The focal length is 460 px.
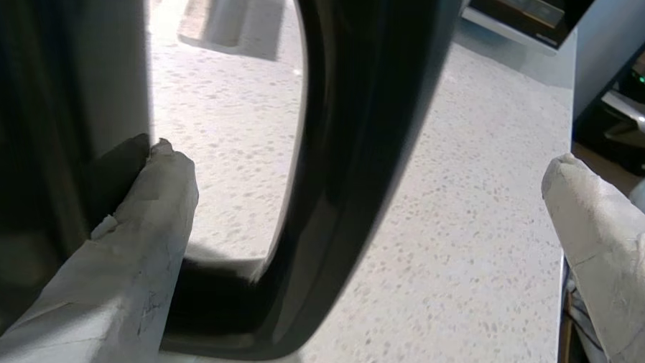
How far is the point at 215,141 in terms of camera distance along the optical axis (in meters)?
0.30

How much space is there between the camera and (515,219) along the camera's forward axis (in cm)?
32.6

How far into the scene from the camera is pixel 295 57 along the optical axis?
0.38 meters

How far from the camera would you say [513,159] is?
37.0 cm

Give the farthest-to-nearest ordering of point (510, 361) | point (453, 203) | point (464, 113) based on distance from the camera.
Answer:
point (464, 113), point (453, 203), point (510, 361)

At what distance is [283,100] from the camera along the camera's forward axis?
345mm

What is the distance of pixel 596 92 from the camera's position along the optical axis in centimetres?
76.0

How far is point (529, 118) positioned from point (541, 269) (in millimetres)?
163

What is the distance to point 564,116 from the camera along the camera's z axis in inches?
17.00

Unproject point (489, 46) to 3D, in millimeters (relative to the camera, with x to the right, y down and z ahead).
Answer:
(168, -136, 471)

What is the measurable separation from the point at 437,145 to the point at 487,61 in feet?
0.49

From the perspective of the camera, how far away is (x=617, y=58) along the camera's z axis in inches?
28.05

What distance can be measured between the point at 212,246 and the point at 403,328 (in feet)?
0.37

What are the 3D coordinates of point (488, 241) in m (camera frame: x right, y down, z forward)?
(0.110, 0.040, 0.306)

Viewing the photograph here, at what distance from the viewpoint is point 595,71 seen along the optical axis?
731mm

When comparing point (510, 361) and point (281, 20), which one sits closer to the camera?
point (510, 361)

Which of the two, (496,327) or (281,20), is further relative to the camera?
(281,20)

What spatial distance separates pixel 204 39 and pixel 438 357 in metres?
0.28

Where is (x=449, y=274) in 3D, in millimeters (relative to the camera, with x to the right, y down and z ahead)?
(77, 57, 280)

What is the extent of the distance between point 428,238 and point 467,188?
6.2 cm

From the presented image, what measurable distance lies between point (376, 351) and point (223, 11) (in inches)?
11.66

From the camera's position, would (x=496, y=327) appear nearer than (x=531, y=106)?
Yes

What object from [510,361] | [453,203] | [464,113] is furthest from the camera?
[464,113]
